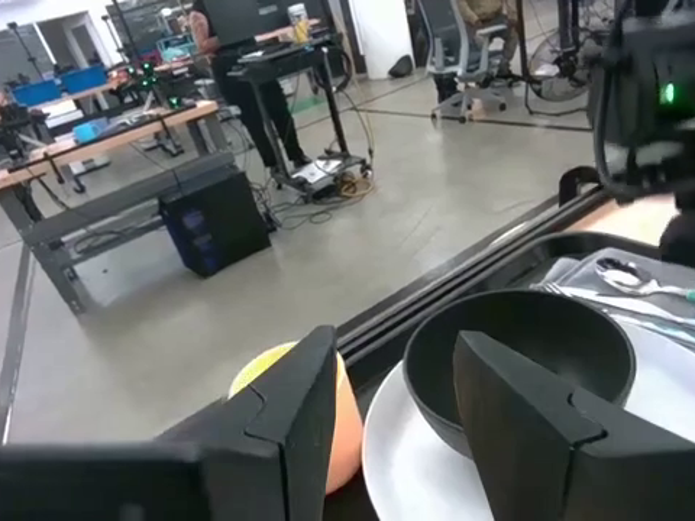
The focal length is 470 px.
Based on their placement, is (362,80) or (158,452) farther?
(362,80)

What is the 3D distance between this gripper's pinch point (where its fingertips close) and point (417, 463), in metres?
0.265

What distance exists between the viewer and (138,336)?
2.340 meters

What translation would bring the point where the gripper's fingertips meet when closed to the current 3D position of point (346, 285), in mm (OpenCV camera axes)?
(-15, 101, 2140)

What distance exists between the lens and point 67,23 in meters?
4.446

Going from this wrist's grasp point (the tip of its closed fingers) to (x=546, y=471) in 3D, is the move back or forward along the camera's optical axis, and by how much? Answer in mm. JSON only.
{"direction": "back", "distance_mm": 45}

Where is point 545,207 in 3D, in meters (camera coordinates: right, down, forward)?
(1.024, -0.274, 2.414)

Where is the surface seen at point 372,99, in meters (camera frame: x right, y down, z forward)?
(0.289, -1.843, 5.362)

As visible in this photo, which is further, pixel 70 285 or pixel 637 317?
pixel 70 285

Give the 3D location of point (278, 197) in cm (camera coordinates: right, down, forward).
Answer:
(-50.8, -46.5, 347.8)

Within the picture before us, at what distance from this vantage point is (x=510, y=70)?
156.67 inches

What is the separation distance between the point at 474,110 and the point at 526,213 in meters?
2.036

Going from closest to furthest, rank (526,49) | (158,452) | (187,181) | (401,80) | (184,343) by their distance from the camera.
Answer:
(158,452) < (184,343) < (187,181) < (526,49) < (401,80)

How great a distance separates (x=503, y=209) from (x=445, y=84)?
2.356 m

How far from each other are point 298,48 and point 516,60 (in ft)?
7.003

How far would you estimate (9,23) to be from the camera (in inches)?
167.33

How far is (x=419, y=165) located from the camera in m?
3.339

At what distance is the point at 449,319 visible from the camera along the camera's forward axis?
1.244ft

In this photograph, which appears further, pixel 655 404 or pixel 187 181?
pixel 187 181

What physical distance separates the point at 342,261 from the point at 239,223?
658mm

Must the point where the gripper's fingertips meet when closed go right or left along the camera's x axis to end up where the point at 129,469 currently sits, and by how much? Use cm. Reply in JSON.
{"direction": "left", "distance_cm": 2.8}

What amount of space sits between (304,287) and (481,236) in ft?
2.988

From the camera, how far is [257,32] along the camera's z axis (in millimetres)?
2949

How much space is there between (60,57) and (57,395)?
12.589ft

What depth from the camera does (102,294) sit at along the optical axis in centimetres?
285.8

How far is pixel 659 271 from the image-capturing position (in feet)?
1.476

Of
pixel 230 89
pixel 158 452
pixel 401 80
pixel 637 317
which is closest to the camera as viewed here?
pixel 158 452
